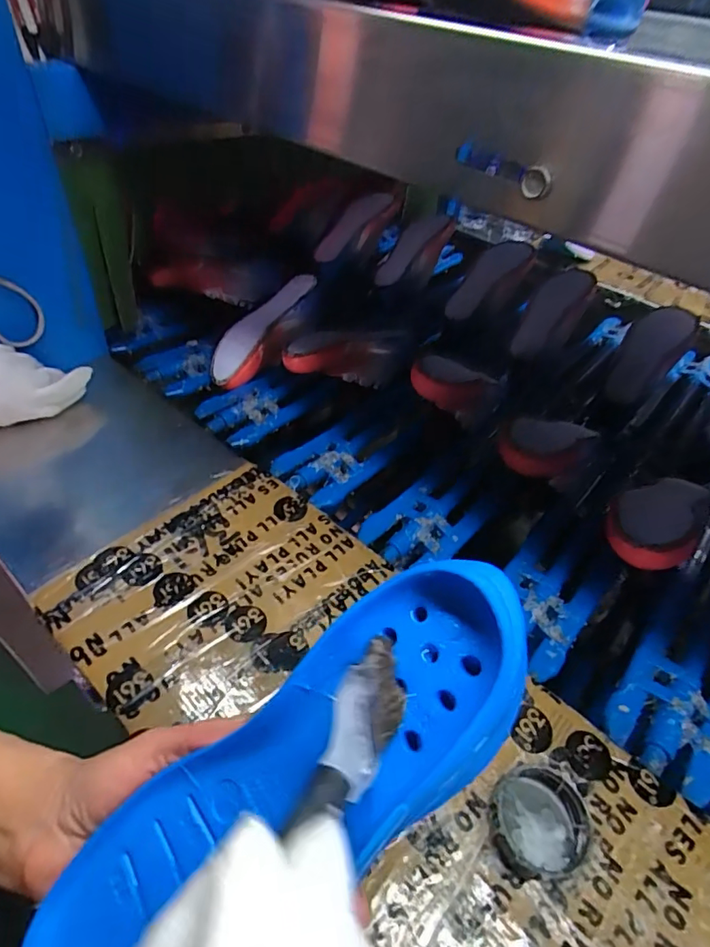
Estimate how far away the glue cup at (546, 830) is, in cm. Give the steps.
Opposite edges: (539, 766), (539, 879)
Actual span ≈ 7.4 cm
Span in pixels = 879 − 766 = 113 px
Focal length ≈ 510 px
Distance from the camera = focal length × actual span ÷ span in pixels = 510 × 7.4 ÷ 113 = 33.4 cm
